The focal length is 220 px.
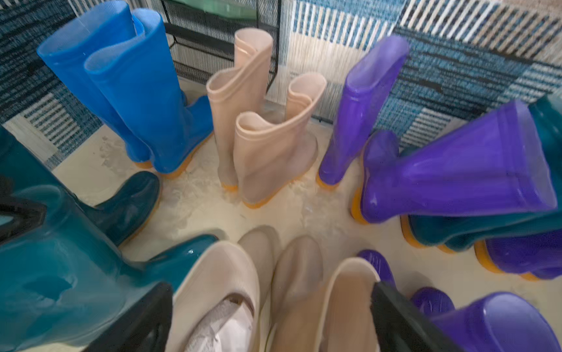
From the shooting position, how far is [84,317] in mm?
261

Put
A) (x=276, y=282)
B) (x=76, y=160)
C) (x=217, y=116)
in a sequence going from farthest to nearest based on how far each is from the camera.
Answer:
(x=76, y=160) > (x=276, y=282) > (x=217, y=116)

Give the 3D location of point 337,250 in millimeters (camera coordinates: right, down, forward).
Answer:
(114, 141, 454)

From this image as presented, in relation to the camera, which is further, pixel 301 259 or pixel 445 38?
pixel 445 38

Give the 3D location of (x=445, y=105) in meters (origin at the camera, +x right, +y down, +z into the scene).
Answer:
(0.384, -0.154, 0.526)

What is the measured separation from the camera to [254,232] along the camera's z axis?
0.436 metres

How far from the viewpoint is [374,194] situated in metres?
0.432

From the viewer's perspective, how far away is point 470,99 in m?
0.498

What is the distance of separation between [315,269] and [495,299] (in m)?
0.259

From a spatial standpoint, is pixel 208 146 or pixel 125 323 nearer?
pixel 125 323

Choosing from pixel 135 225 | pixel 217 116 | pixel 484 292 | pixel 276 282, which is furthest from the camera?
pixel 484 292

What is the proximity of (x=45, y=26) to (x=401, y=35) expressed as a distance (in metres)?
0.726

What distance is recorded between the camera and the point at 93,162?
50.4 cm

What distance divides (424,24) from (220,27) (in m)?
0.458

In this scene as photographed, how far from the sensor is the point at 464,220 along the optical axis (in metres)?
0.361

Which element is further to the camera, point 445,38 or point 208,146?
point 208,146

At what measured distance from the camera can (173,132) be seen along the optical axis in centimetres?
43.1

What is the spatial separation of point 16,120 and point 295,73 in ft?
2.054

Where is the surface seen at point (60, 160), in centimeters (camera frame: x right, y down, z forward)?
(-52.8, -3.3, 50.1)

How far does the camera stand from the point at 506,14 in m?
0.385

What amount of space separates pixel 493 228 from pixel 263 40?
432 mm

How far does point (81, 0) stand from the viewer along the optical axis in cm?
46.2
